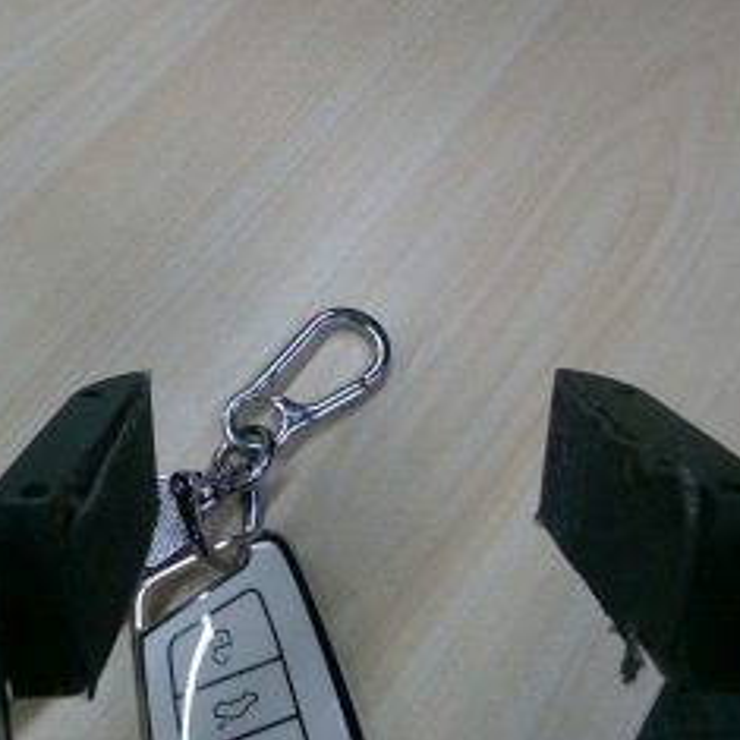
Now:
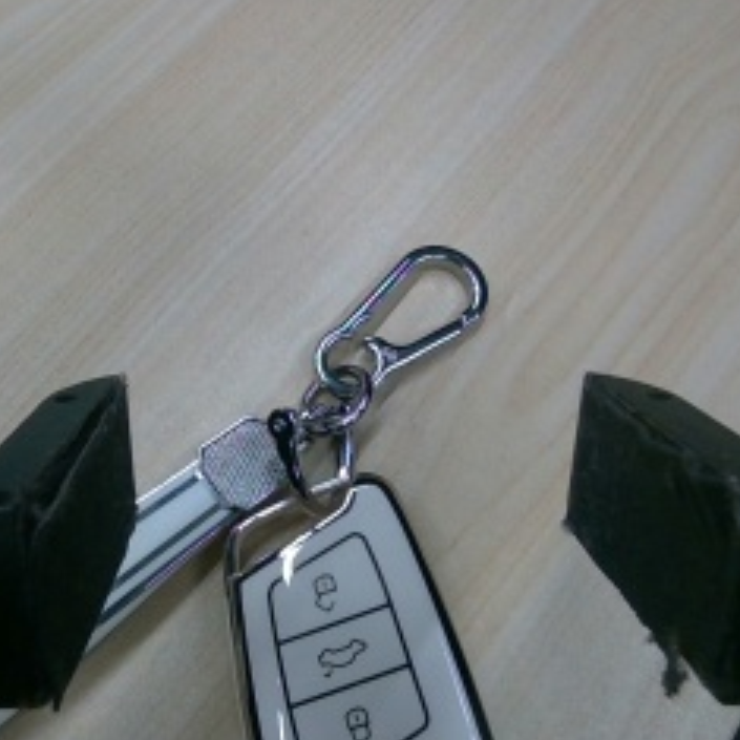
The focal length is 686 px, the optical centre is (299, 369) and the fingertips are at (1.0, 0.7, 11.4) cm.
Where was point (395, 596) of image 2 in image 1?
[286, 649]
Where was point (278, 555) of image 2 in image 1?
[181, 611]
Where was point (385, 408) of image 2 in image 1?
[291, 465]
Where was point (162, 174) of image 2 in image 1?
[88, 242]
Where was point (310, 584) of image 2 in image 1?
[208, 638]
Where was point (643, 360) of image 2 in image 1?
[539, 411]
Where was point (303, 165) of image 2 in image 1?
[221, 231]
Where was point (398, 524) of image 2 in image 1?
[293, 580]
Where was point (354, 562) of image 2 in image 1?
[249, 616]
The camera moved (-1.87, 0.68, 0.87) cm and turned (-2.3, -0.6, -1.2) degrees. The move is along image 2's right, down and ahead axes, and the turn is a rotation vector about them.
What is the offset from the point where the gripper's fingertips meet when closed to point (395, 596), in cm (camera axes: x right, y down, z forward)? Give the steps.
Same point in image 1: (286, 649)
Lens distortion: small
With the camera's turn undone = (286, 649) rotated by (2.3, 0.6, 1.2) degrees = (288, 617)
Disparity in x = 288 - 395 = -107 px
Pixels from centre = 288 - 299 = -11 px
Depth = (focal length * move right - pixels from centre * move ahead) / disparity = (686 * (-1.87) - (-11) * 0.87) / (-107) = (-1282.82 - (-9.57)) / (-107) = -1273.25 / (-107) = 11.9 cm
Right of the camera = (x - centre x) * depth / focal length = (395 - 299) * 11.9 / 686 = 1.7 cm
Down from the camera = (y - centre y) * depth / focal length = (596 - 369) * 11.9 / 686 = 3.9 cm
Offset = (right, down, depth) - fingertips = (1.7, 3.9, 11.9) - (1.0, 0.7, 11.4) = (0.7, 3.2, 0.5) cm
Would the fingertips close on that exact spot? no
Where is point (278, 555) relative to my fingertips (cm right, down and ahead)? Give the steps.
Same point in image 1: (181, 611)
Lens distortion: small
With the camera's turn undone = (181, 611) rotated by (2.3, 0.6, 1.2) degrees = (185, 578)
Disparity in x = 185 - 278 = -93 px
Pixels from centre = 185 - 299 = -114 px
Depth = (focal length * move right - pixels from centre * move ahead) / disparity = (686 * (-1.87) - (-114) * 0.87) / (-93) = (-1282.82 - (-99.18)) / (-93) = -1183.64 / (-93) = 12.7 cm
Right of the camera = (x - centre x) * depth / focal length = (278 - 299) * 12.7 / 686 = -0.4 cm
Down from the camera = (y - centre y) * depth / focal length = (555 - 369) * 12.7 / 686 = 3.4 cm
Offset = (right, down, depth) - fingertips = (-0.4, 3.4, 12.7) - (1.0, 0.7, 11.4) = (-1.4, 2.7, 1.3) cm
Would the fingertips close on that exact spot? no
